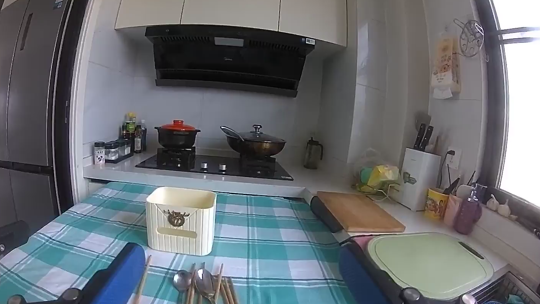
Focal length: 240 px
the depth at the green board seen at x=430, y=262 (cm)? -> 38.7
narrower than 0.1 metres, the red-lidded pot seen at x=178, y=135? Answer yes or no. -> no
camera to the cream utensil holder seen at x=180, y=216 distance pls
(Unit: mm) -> 504
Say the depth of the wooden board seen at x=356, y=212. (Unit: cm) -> 67.5
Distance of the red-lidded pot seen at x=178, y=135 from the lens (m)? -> 1.156
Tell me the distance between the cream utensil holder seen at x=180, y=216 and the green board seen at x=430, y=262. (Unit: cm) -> 60.4
